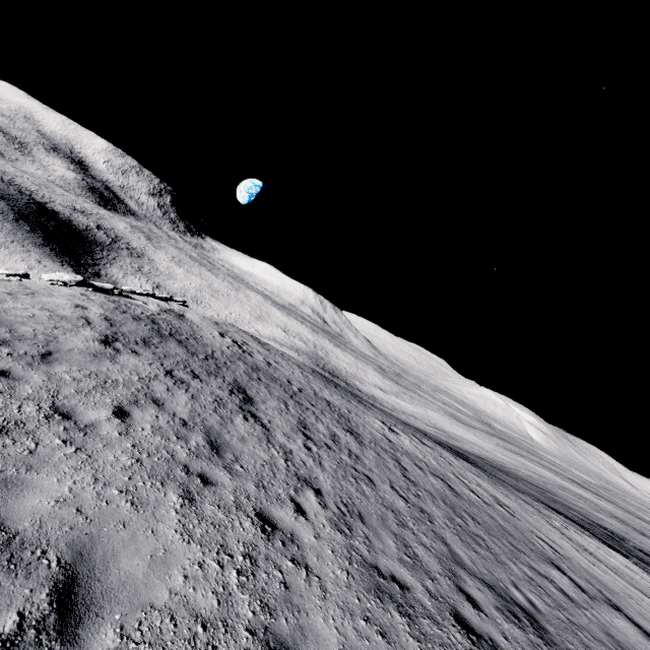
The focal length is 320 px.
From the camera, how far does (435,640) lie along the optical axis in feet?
17.2

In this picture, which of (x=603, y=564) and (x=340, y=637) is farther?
(x=603, y=564)

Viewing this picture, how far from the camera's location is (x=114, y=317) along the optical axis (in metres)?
12.2

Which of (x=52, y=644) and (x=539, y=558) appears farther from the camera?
(x=539, y=558)

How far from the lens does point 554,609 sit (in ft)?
27.2

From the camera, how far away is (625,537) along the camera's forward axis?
28.2m

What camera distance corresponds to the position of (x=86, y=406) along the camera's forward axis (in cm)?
628

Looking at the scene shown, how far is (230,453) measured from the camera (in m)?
7.33

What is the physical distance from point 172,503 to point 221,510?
0.85 m

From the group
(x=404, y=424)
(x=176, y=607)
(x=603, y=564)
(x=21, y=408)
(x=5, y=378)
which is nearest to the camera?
(x=176, y=607)

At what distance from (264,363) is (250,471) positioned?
1116 cm

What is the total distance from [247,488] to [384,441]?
1023cm

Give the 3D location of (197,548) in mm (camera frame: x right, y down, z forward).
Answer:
(-1782, 3130, 4543)

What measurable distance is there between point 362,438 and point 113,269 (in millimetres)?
80763

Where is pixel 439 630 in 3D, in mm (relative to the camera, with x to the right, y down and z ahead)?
(1931, 5158, 5492)

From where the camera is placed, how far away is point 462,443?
53688 mm

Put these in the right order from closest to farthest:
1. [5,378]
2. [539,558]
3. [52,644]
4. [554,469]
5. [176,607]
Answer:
[52,644], [176,607], [5,378], [539,558], [554,469]

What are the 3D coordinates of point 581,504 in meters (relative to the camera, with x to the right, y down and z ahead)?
(30.85, 21.56, 39.09)

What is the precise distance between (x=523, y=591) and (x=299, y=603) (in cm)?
729

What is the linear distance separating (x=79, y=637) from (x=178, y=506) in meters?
2.09

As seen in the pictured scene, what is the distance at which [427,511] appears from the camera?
1007cm

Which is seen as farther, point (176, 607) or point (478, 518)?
point (478, 518)

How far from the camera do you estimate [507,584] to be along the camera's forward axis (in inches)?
326
